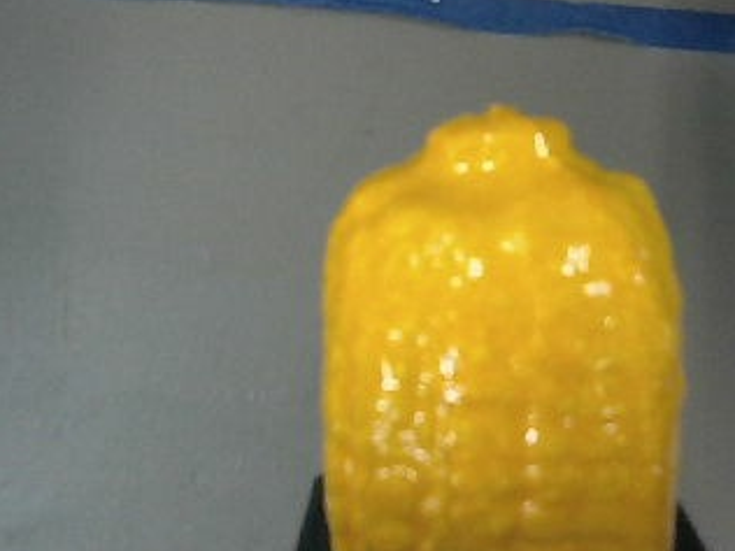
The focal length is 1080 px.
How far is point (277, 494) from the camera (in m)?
0.270
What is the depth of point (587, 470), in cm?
12.9
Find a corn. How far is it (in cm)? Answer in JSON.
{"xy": [503, 294], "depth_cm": 13.2}
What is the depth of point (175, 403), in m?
0.268
